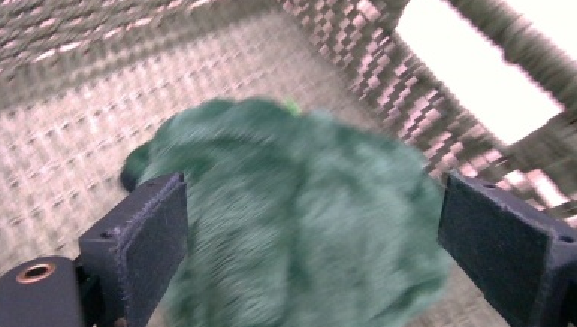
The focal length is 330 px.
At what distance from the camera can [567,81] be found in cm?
11.1

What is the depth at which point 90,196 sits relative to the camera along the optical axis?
199 mm

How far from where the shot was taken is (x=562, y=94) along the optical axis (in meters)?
0.114

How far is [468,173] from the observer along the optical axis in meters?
0.175

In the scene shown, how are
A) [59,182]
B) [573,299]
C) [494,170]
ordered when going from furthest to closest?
1. [59,182]
2. [494,170]
3. [573,299]

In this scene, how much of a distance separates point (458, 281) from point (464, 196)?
12.8 cm

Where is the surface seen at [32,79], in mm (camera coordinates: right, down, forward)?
(-185, -60, 232)

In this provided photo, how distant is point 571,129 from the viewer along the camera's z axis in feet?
0.383

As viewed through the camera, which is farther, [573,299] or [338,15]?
[338,15]

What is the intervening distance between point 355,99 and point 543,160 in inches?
4.98

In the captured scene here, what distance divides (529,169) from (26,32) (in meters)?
0.308

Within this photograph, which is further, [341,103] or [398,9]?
[341,103]

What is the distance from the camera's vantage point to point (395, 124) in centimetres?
21.3

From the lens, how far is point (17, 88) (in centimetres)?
22.8

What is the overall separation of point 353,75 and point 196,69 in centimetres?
11.6

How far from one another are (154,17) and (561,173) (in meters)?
0.277

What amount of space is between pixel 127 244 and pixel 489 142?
156 mm

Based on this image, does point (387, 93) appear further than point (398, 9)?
Yes

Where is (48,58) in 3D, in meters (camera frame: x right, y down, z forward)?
(-0.178, -0.078, 0.239)

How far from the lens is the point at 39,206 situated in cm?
19.4

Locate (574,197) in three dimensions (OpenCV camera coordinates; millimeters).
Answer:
(114, 14, 129)

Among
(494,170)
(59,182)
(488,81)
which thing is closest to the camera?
(494,170)

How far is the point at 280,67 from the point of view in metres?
0.247
